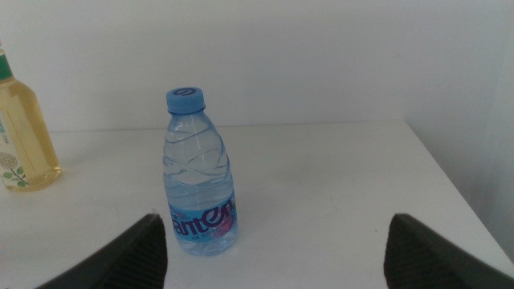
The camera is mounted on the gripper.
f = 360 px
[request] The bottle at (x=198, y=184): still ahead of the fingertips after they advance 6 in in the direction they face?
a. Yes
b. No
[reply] a
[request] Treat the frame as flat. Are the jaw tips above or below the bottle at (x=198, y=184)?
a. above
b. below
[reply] b
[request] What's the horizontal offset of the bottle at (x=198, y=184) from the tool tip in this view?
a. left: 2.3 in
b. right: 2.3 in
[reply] a
